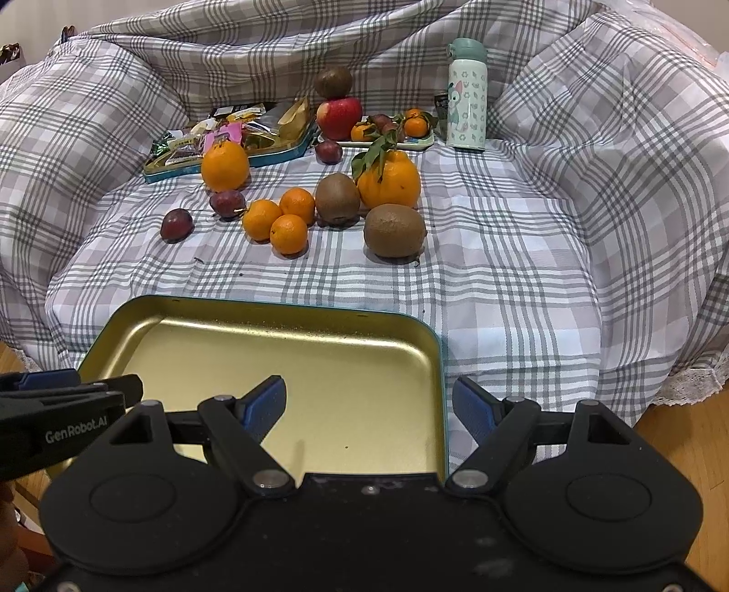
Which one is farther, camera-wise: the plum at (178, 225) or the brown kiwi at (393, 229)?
The farther one is the plum.
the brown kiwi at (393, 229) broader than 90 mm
No.
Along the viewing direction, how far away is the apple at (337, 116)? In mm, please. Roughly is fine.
The apple at (337, 116) sits about 476 mm away.
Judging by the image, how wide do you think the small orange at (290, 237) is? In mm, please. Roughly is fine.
About 37 mm.
